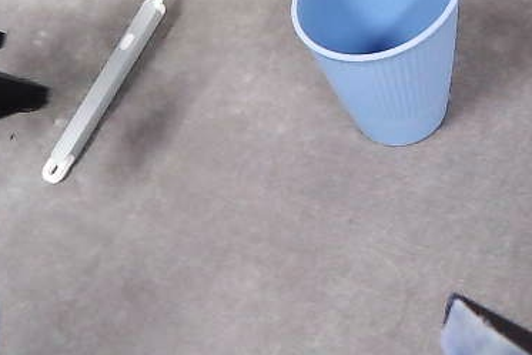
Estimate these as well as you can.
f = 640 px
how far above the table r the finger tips 9.1 in
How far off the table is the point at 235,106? 0.0 in
